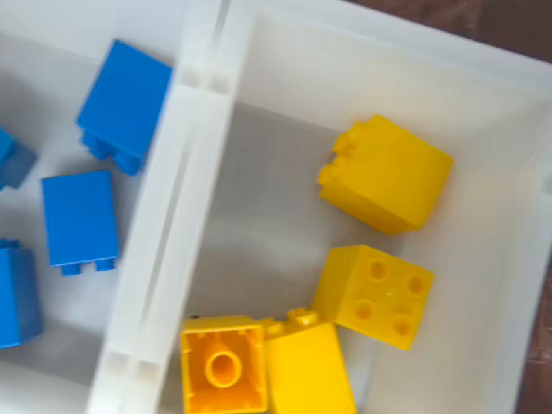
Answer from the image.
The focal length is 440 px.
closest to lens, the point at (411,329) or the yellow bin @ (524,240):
The yellow bin @ (524,240).
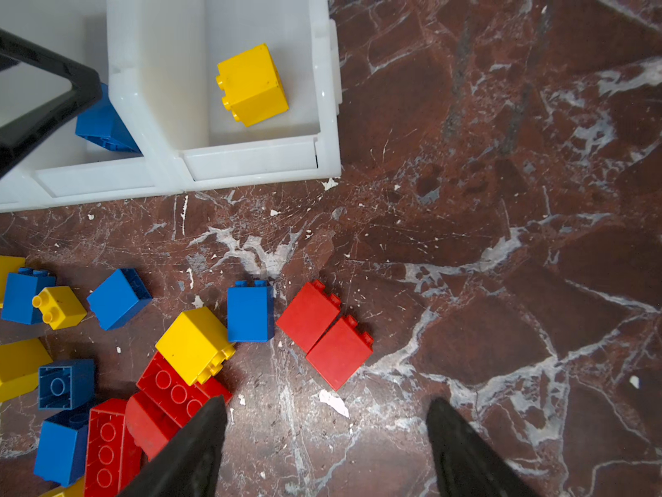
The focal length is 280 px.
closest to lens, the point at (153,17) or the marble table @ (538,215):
The point at (153,17).
